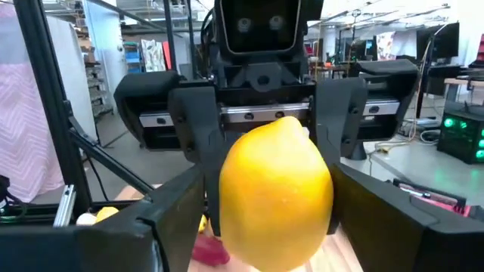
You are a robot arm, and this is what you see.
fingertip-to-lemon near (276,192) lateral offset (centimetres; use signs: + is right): 0.4
